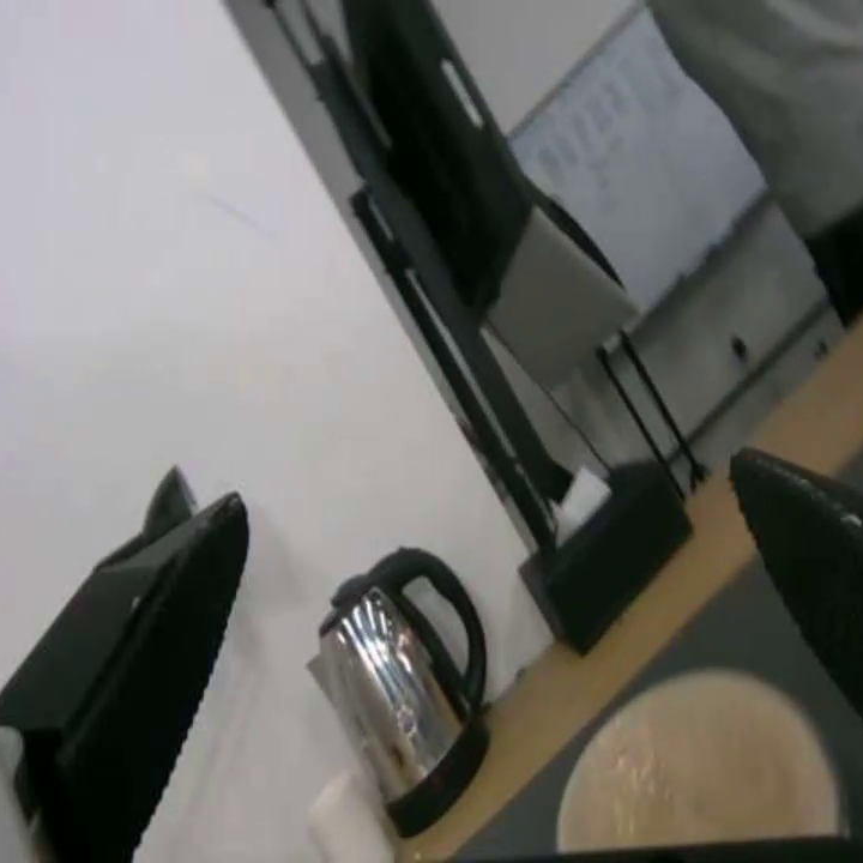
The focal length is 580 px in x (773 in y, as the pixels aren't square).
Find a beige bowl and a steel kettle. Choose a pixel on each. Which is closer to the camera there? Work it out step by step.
Beige bowl: pixel (711, 756), depth ≈ 36.4 cm
Steel kettle: pixel (408, 708), depth ≈ 69.2 cm
Depths: 36.4 < 69.2
Answer: beige bowl
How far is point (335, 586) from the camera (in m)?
0.839
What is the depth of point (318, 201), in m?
0.847
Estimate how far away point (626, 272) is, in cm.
276.2
